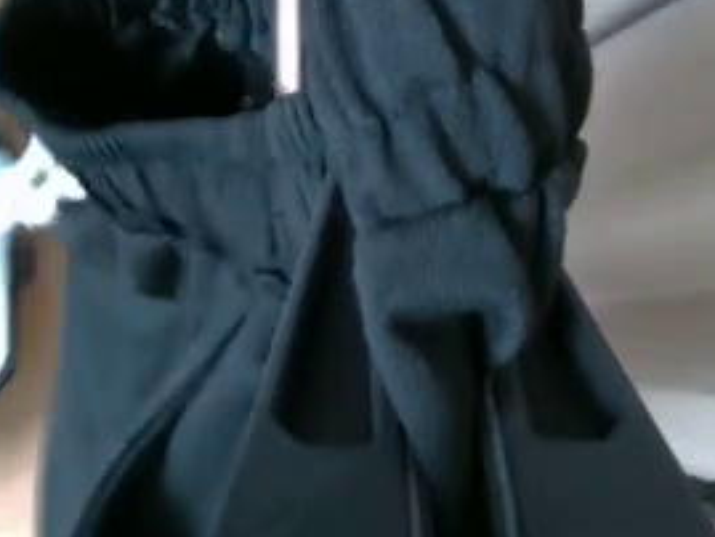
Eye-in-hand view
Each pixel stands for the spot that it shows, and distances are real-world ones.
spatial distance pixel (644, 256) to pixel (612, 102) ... 19cm.
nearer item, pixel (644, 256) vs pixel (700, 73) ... Pixel (700, 73).
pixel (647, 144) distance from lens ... 103cm.
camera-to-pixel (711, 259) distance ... 93cm.
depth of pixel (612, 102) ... 103cm.
